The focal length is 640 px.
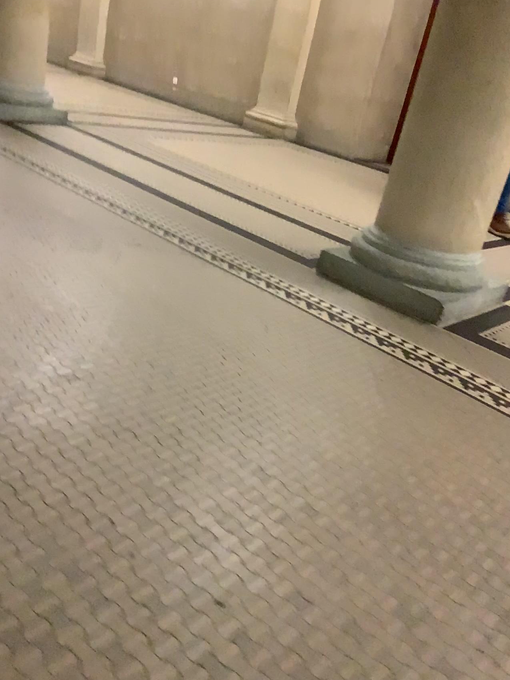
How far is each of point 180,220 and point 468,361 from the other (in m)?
1.92

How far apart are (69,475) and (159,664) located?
0.53 meters

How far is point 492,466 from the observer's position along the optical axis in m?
1.92

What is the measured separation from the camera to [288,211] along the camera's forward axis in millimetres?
4447

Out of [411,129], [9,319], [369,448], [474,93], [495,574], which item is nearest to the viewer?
[495,574]

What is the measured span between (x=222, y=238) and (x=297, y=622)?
2624mm

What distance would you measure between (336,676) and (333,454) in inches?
28.3

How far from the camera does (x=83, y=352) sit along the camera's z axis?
2027 mm

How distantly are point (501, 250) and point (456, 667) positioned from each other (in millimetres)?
3550

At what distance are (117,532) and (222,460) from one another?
0.39 meters

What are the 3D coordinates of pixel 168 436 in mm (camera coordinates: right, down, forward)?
(-233, 259, 1718)

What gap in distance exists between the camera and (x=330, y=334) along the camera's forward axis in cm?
260

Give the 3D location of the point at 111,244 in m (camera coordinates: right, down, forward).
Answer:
(-0.71, -0.47, 3.12)

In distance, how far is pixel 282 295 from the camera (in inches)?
115

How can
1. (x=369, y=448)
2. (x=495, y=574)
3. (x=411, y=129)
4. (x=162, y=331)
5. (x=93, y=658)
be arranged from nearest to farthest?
(x=93, y=658) → (x=495, y=574) → (x=369, y=448) → (x=162, y=331) → (x=411, y=129)

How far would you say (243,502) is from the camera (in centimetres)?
153

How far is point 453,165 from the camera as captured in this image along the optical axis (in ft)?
9.39

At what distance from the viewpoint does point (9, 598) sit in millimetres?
1145

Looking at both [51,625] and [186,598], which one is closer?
[51,625]

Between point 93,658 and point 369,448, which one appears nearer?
point 93,658

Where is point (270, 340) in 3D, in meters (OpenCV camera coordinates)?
(0.06, 0.00, 2.42)

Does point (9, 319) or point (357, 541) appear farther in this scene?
point (9, 319)

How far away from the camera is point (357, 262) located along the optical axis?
10.5 ft
